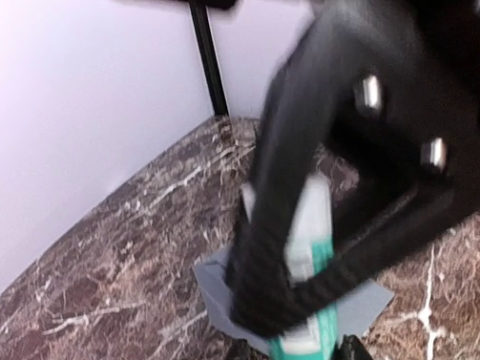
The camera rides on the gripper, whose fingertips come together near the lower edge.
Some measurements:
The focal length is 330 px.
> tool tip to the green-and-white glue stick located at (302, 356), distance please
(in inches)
0.1
